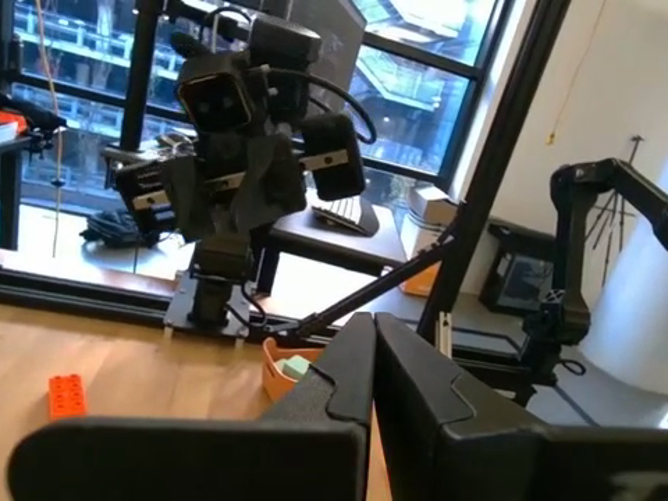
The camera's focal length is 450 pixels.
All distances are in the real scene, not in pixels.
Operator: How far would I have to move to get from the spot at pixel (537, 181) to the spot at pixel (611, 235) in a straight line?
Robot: Around 78.7 centimeters, point to point.
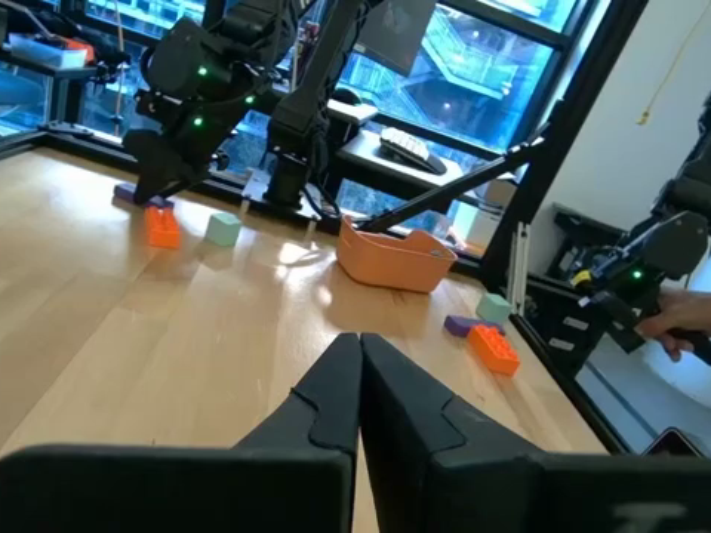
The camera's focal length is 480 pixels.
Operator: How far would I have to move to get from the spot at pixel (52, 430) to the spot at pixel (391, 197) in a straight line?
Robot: Around 98.8 centimeters, point to point.
